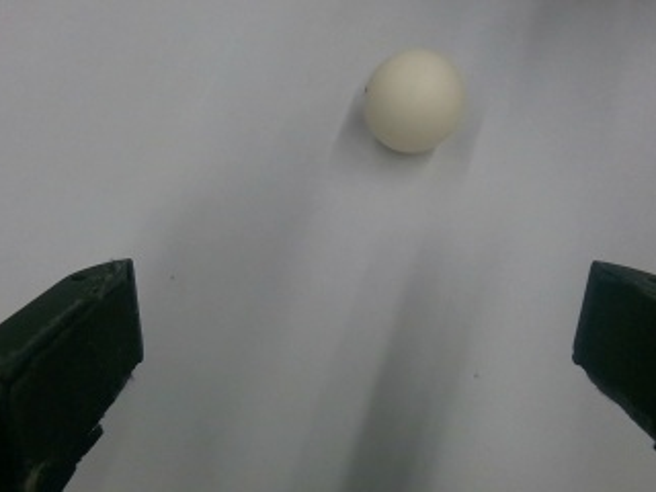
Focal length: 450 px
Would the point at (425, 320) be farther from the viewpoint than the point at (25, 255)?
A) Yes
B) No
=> B
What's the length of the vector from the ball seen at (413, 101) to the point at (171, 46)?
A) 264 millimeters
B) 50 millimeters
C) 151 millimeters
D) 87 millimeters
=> C
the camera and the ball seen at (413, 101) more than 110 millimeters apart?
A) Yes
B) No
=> A
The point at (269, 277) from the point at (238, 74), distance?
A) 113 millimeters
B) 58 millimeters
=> A
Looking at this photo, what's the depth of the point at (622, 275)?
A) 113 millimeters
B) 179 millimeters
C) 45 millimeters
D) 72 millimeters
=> D
